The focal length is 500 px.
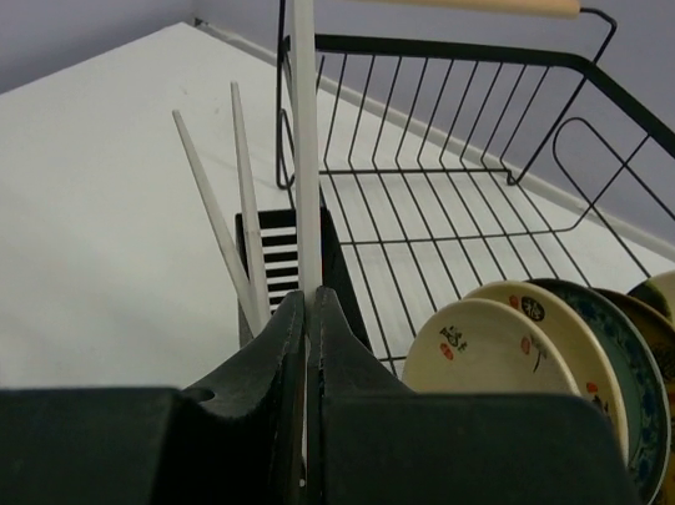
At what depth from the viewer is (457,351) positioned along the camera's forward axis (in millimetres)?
324

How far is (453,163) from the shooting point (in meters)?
0.563

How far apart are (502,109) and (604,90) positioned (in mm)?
114

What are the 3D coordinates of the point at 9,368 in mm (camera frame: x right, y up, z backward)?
(-222, -78, -328)

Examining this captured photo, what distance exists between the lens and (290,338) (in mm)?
105

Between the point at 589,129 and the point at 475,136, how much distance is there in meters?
0.121

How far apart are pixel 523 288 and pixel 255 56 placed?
1.760 feet

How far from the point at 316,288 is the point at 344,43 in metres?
0.321

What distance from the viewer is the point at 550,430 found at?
0.106 feet

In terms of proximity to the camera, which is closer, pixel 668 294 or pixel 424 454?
pixel 424 454

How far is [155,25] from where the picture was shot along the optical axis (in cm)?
67.8

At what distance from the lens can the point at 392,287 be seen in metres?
0.433

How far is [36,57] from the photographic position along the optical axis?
21.82 inches

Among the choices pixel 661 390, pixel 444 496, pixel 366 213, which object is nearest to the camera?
pixel 444 496

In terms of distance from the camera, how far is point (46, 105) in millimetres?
513

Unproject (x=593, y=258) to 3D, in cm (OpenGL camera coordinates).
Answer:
(26.0, -0.6, -50.2)

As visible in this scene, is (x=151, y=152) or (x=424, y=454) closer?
(x=424, y=454)

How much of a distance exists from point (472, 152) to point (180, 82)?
35.9 centimetres

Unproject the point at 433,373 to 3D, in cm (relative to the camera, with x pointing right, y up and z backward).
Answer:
(6.5, -8.2, -33.6)

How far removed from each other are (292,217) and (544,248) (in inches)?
13.22

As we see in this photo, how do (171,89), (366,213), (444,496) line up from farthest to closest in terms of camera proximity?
(171,89), (366,213), (444,496)

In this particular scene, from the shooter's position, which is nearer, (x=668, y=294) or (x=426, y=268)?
(x=668, y=294)

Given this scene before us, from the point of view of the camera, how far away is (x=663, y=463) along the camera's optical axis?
0.802 feet
